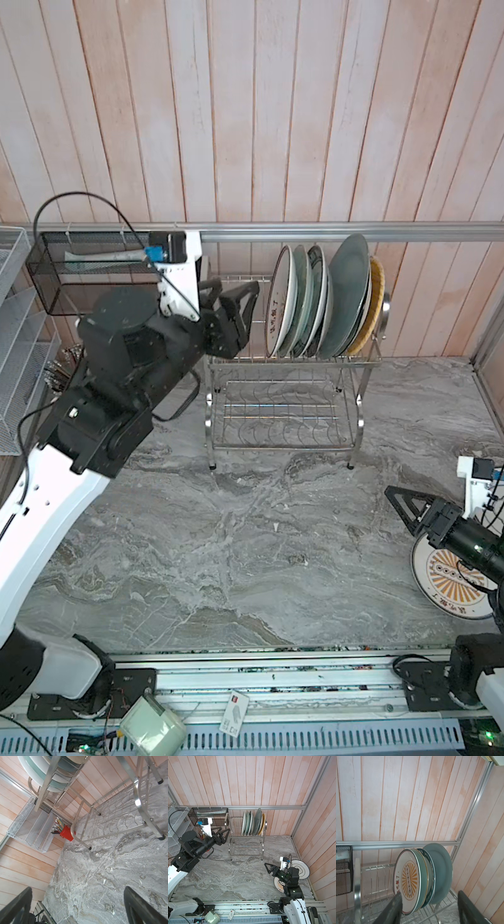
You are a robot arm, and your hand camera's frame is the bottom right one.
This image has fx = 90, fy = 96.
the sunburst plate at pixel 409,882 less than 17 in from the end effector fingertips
yes
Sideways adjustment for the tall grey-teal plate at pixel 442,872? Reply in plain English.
The left-right offset of the tall grey-teal plate at pixel 442,872 with respect to the end effector is 2.0 in right.
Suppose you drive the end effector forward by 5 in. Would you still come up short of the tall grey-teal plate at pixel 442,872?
yes
